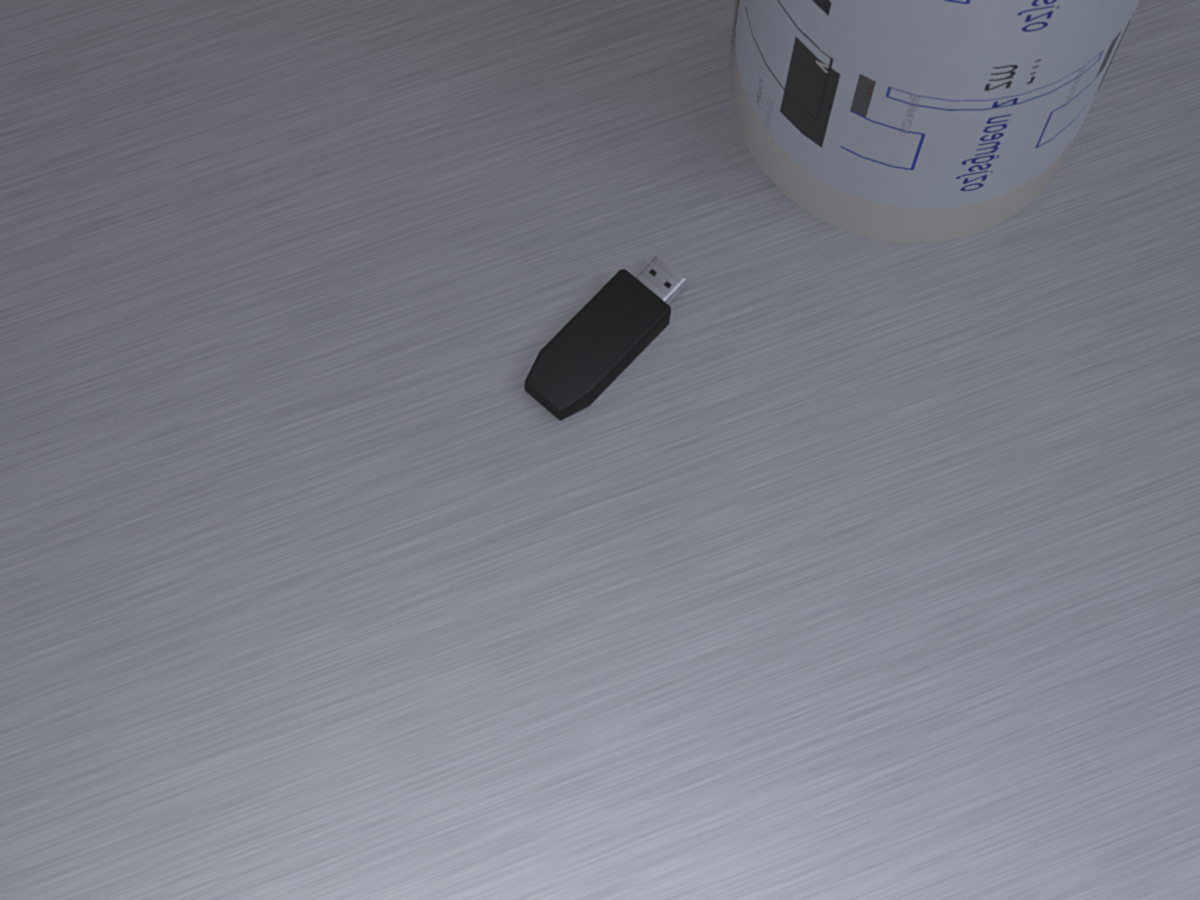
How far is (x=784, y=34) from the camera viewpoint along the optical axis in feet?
1.382

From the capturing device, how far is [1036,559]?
44.3cm

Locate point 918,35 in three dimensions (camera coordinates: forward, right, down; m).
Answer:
(0.392, 0.051, -0.066)

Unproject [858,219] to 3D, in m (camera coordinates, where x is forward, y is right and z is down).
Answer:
(0.458, 0.048, -0.043)

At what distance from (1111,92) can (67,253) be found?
7.97 inches

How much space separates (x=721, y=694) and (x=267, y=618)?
0.268 ft

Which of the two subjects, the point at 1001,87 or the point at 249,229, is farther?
the point at 249,229

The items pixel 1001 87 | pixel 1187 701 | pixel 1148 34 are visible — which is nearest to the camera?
pixel 1001 87

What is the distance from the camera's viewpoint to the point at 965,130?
420 millimetres

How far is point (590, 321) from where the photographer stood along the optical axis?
17.65 inches

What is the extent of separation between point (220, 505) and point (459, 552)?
0.044 metres

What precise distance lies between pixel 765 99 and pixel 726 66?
0.031m

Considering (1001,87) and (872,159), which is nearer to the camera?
(1001,87)

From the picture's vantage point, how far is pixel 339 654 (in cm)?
43.3

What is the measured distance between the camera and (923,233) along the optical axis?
1.508ft

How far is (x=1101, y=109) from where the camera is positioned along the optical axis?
474 millimetres

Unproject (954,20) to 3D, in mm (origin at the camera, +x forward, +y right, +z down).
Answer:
(386, 56, -68)

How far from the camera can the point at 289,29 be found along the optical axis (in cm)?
47.5

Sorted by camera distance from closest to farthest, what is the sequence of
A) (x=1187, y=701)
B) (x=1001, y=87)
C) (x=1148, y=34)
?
(x=1001, y=87) < (x=1187, y=701) < (x=1148, y=34)

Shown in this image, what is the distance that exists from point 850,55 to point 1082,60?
1.54 inches

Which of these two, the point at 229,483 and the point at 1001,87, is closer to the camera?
the point at 1001,87

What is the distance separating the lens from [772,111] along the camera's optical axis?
1.464 feet
